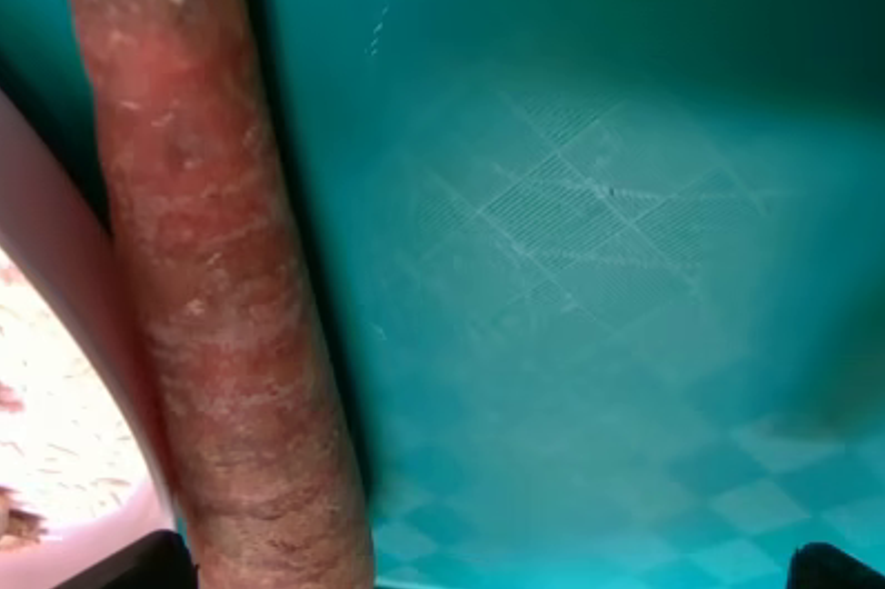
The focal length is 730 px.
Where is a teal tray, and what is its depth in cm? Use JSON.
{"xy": [748, 170], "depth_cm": 7.7}
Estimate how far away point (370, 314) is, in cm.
10.0
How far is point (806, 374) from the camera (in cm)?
9.5
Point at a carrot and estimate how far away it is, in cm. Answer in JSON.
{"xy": [259, 461], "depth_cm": 9.5}
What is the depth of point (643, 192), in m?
0.081
